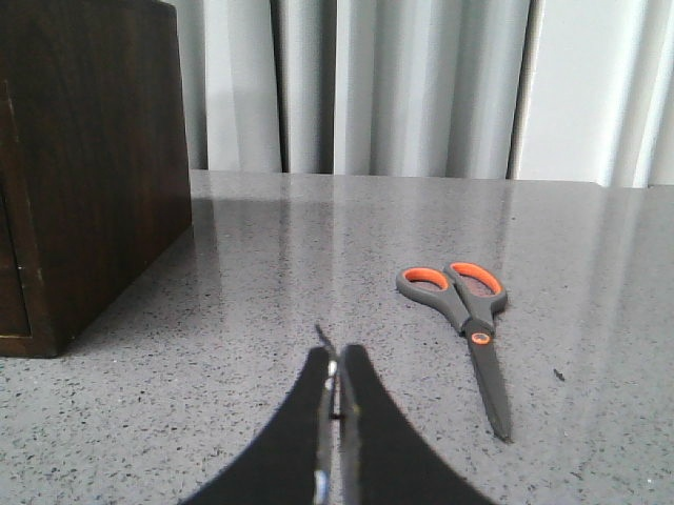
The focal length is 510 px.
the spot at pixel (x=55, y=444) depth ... 9.3 inches
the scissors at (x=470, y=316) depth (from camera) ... 13.6 inches
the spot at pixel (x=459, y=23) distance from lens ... 27.2 inches
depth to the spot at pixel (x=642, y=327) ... 13.8 inches
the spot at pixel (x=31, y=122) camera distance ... 10.4 inches
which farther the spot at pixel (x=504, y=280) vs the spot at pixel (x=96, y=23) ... the spot at pixel (x=504, y=280)
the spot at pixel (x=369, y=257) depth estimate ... 18.1 inches
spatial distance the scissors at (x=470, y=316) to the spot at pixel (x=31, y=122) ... 11.0 inches
